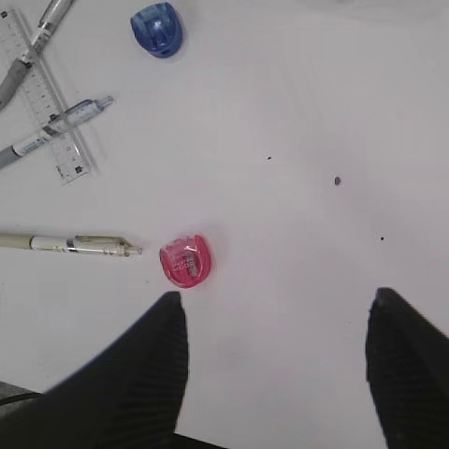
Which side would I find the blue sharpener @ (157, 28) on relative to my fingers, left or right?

Left.

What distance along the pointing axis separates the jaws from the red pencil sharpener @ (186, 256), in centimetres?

Approximately 22.3cm.

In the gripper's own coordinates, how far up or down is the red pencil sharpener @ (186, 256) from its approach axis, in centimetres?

Down: 11.7cm.

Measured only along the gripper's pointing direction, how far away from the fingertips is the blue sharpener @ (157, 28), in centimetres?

Approximately 30.4cm.

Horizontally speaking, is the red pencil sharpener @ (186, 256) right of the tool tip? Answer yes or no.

No.

